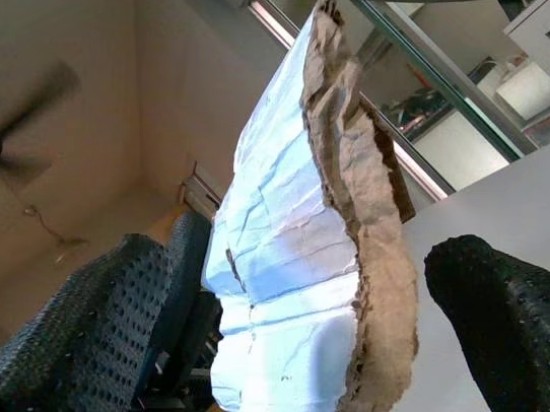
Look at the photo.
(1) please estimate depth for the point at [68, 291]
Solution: 7.4 cm.
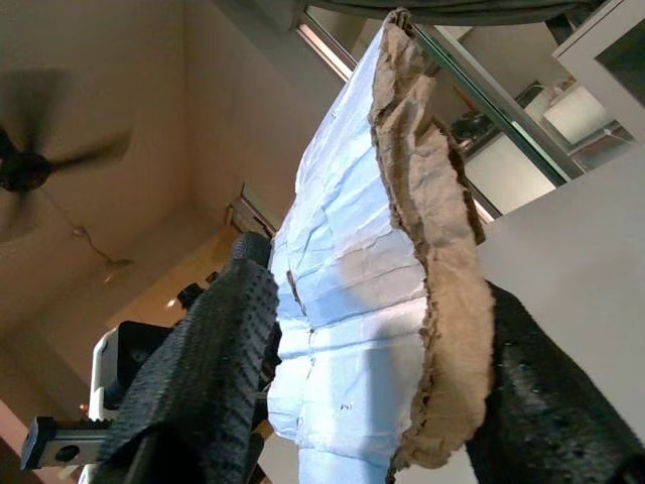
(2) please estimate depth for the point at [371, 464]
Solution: 9.2 cm.
